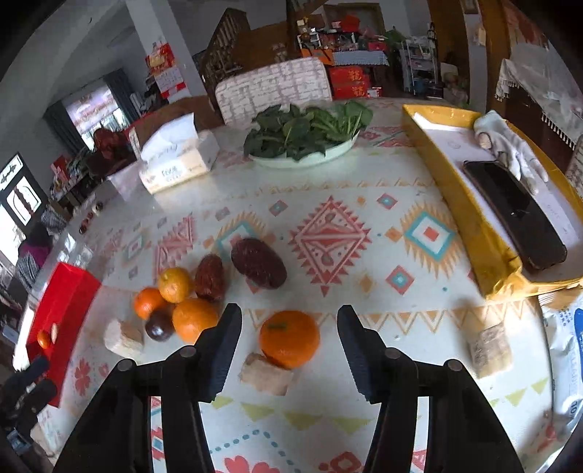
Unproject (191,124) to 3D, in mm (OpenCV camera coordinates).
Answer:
(-160, -211, 303)

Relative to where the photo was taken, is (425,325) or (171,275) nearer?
(425,325)

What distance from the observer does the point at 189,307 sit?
0.145 m

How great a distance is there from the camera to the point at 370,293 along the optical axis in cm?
15.1

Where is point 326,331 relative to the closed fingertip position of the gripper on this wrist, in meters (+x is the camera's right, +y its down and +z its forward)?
(0.025, 0.018, 0.013)

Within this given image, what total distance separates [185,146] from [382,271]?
348 mm

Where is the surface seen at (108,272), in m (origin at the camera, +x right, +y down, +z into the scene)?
(-0.273, 0.033, 0.260)

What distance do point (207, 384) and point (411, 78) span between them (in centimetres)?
398.8

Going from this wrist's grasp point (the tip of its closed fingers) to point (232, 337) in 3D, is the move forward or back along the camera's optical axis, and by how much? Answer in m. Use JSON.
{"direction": "back", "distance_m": 0.029}

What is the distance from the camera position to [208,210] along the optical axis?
0.271 m

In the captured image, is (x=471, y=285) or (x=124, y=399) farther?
(x=471, y=285)

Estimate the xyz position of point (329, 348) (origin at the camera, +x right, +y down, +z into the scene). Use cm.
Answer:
(2.7, 6.3, 13.5)

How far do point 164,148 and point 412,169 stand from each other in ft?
1.298

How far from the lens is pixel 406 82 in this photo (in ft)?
7.836

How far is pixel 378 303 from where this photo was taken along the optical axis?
0.144m

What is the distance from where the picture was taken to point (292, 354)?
114 mm

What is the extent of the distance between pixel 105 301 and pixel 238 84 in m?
0.781

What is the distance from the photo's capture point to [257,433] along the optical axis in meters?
0.107

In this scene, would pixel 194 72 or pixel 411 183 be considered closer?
pixel 411 183

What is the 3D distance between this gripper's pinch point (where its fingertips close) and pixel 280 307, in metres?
0.035

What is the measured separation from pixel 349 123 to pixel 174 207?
278 millimetres

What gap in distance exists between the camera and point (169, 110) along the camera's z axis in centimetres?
68.3

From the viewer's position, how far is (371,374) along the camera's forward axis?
6.5 cm

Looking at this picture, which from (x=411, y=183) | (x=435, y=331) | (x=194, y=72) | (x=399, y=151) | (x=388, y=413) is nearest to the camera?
(x=388, y=413)

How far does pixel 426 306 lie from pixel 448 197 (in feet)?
0.377

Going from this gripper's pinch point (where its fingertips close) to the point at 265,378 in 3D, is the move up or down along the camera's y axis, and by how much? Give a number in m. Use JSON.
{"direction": "down", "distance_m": 0.032}

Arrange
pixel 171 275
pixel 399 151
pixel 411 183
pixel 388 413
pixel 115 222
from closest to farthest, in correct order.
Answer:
1. pixel 388 413
2. pixel 171 275
3. pixel 411 183
4. pixel 399 151
5. pixel 115 222
